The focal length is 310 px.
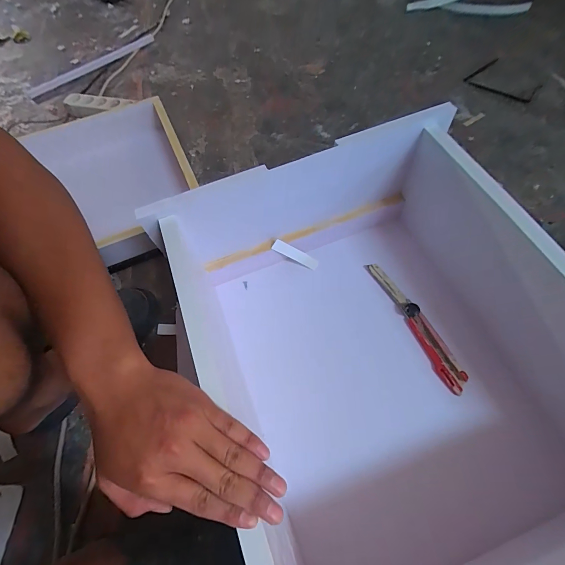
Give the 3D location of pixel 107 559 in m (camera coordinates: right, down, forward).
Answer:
(-0.184, 0.290, 0.328)

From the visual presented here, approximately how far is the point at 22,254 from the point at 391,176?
484mm

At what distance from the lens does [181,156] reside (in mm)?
685

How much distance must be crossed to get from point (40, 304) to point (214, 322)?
30.2cm

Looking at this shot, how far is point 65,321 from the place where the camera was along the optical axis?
0.898ft

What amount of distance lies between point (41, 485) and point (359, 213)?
659mm

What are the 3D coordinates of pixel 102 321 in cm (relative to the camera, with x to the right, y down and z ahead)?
(-16.4, 3.6, 28.6)

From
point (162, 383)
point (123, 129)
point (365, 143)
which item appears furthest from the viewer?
point (123, 129)

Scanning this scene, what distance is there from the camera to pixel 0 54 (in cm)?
122.8

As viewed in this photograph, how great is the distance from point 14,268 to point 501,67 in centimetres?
111.8

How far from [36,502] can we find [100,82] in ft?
3.790

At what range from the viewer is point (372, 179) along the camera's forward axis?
0.499 metres

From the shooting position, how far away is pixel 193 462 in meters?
0.247

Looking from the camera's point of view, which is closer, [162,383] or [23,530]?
[162,383]

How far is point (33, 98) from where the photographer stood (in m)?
1.016

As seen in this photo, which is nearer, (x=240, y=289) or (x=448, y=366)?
(x=448, y=366)

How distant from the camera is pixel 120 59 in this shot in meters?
1.128

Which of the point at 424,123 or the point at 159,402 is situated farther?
the point at 424,123

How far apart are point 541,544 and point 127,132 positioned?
3.338 feet

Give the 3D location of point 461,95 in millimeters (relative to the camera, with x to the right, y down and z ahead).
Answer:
(463, -481, 808)

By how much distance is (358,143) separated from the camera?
0.436 meters

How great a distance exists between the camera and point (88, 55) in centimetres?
115.5

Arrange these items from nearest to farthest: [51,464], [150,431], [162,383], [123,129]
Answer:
[150,431] < [162,383] < [51,464] < [123,129]
